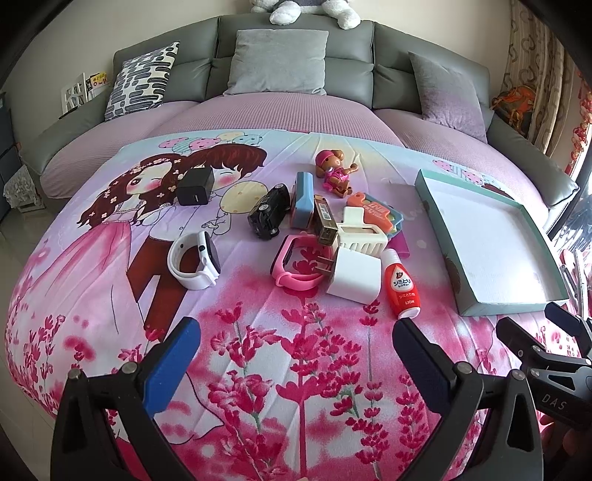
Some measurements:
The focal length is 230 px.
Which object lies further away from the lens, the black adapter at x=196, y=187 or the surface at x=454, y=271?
The black adapter at x=196, y=187 is further.

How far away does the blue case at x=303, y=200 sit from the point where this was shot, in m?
0.225 m or so.

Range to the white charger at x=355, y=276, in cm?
Its depth is about 18.2 cm.

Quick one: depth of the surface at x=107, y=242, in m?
Roughly 0.213 m.

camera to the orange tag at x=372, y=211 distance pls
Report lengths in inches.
Somewhere near 9.6 in.

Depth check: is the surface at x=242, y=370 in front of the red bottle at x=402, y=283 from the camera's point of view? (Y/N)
Y

